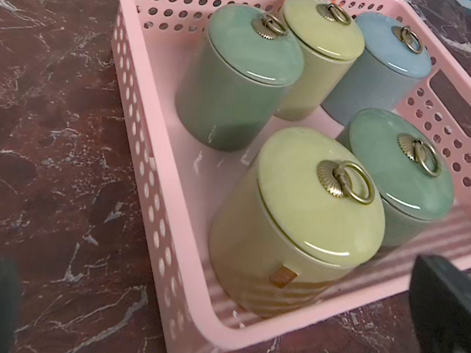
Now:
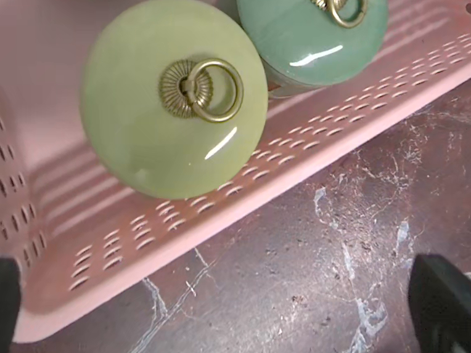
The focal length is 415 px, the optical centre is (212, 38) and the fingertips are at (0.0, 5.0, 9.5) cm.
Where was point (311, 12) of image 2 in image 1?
[405, 161]
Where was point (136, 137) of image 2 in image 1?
[301, 202]
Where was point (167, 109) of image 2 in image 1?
[324, 186]
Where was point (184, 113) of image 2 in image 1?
[336, 191]
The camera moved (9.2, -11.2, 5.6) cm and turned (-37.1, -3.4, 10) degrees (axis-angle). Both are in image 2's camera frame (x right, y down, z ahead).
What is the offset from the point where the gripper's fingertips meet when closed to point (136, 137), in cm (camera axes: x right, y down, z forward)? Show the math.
In image 1: (301, 202)
Lens distortion: small
Corrected for the turn = (301, 202) rotated by (37.1, 3.4, -10) degrees = (328, -96)
Parallax in y = -96 − 137 = -233 px
Pixels from centre = -96 − 38 = -134 px
Depth = (focal length × move down − pixels from centre × move ahead) / parallax = (415 × (-11.2) − (-134) × 5.6) / (-233) = (-4648 − (-750.4)) / (-233) = -3897.6 / (-233) = 16.7 cm
Right of the camera ≈ -3.1 cm
Down from the camera ≈ 3.7 cm
From the fingertips = (right, down, depth) − fingertips = (-3.1, 3.7, 16.7) − (0.0, 5.0, 9.5) = (-3.1, -1.3, 7.2) cm
Between the fingers? no
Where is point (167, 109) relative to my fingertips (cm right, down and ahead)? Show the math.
In image 1: (324, 186)
Lens distortion: small
Corrected for the turn = (324, 186) rotated by (37.1, 3.4, -10) degrees = (352, -116)
Parallax in y = -116 − 109 = -225 px
Pixels from centre = -116 − 38 = -154 px
Depth = (focal length × move down − pixels from centre × move ahead) / parallax = (415 × (-11.2) − (-154) × 5.6) / (-225) = (-4648 − (-862.4)) / (-225) = -3785.6 / (-225) = 16.8 cm
Right of the camera ≈ -1.8 cm
Down from the camera ≈ 2.7 cm
From the fingertips = (right, down, depth) − fingertips = (-1.8, 2.7, 16.8) − (0.0, 5.0, 9.5) = (-1.8, -2.3, 7.3) cm
Between the fingers? no
